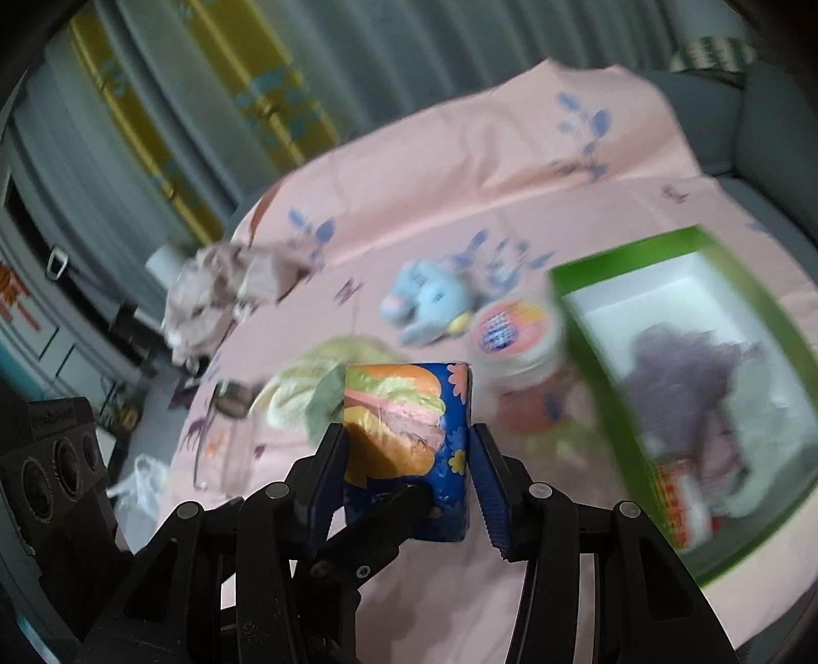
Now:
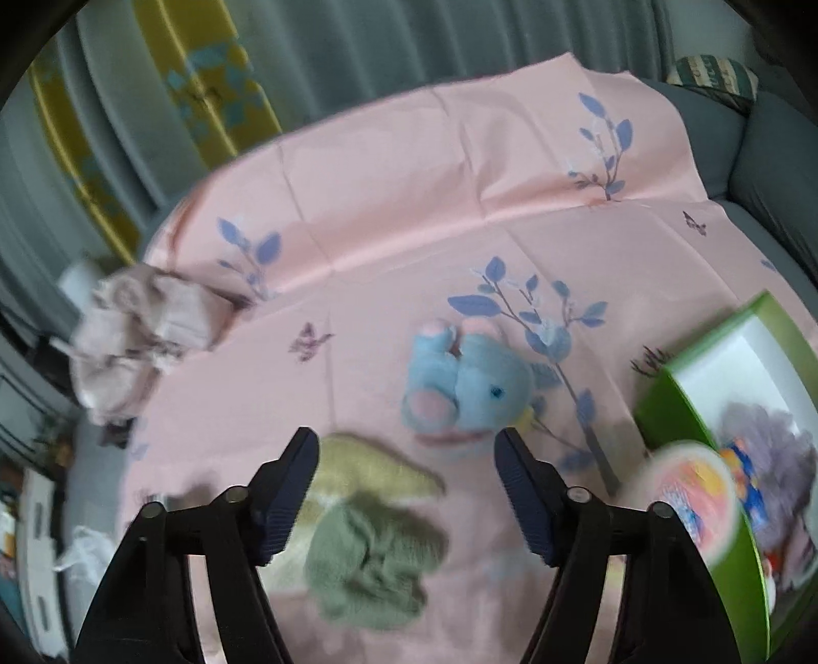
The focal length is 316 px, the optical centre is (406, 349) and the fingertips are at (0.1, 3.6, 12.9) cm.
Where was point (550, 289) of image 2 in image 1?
[515, 246]
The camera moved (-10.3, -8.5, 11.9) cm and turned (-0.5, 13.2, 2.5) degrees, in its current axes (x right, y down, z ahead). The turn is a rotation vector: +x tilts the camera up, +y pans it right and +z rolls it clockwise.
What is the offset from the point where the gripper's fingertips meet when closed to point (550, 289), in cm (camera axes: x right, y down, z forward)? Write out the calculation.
Same point in image 1: (515, 246)
Lens distortion: small
With the camera's turn undone = (515, 246) rotated by (0.5, -13.2, -2.5) degrees = (434, 245)
Parallax in x = 434 − 550 = -116 px
Pixels from centre = 434 − 406 = 28 px
Depth = (focal length × move right − pixels from centre × move ahead) ÷ parallax = (316 × (-10.3) − 28 × 11.9) ÷ (-116) = (-3254.8 − 333.2) ÷ (-116) = -3588 ÷ (-116) = 30.9 cm
Right of the camera ≈ 15.5 cm
Down from the camera ≈ -6.5 cm
From the fingertips = (right, down, depth) − fingertips = (15.5, -6.5, 30.9) − (0.1, 3.6, 12.9) = (15.4, -10.1, 18.0) cm
Would the fingertips close on that exact spot? no
